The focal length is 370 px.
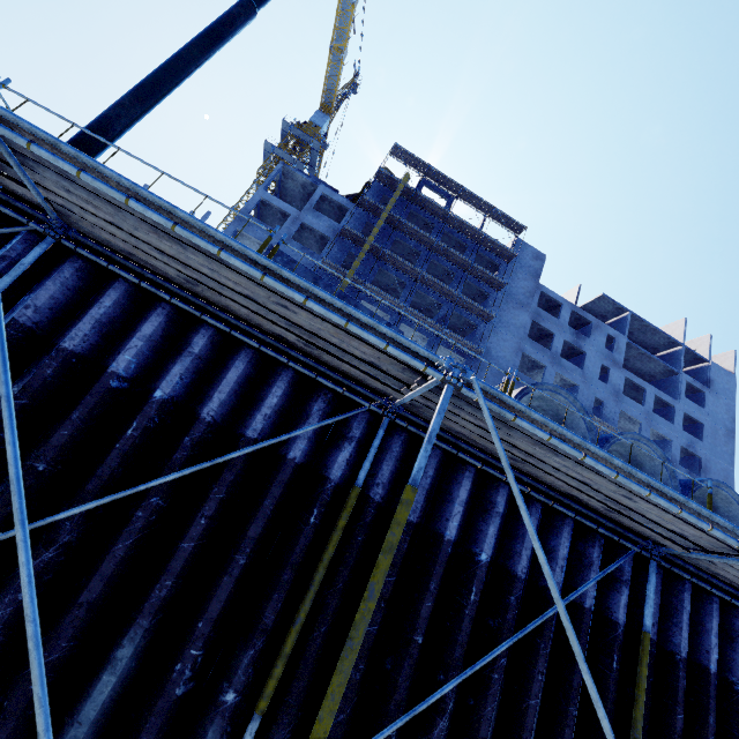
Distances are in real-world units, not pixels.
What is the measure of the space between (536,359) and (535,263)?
36.8 ft

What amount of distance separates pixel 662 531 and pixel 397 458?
319 centimetres

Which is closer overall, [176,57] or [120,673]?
[120,673]

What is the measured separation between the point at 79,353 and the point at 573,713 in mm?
6491

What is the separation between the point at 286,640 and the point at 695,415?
51.8m

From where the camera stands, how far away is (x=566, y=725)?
3.99 metres

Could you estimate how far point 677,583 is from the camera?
500 centimetres

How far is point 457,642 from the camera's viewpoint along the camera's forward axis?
3916 millimetres

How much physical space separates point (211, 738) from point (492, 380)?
33298mm

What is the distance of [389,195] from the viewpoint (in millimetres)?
36719

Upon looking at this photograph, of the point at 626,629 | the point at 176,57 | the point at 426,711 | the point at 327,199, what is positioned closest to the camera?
the point at 426,711

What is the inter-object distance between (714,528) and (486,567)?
214 centimetres

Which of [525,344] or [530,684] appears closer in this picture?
[530,684]

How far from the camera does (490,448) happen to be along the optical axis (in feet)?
13.9

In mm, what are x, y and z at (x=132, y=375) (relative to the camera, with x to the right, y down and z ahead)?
(-2458, 66, 3828)

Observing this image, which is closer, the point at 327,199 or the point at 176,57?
the point at 176,57

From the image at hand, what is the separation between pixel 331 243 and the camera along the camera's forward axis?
31.1 m

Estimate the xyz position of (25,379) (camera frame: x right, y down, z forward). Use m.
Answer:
(-3.26, 0.09, 3.51)

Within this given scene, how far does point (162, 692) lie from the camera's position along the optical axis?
313cm

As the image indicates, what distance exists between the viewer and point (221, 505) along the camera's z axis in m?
3.68

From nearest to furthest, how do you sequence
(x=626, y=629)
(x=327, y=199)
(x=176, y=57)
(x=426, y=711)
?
(x=426, y=711), (x=626, y=629), (x=176, y=57), (x=327, y=199)

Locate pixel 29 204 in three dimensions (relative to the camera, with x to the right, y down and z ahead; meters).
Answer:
(-3.73, -1.80, 4.05)

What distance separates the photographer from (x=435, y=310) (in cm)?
3675
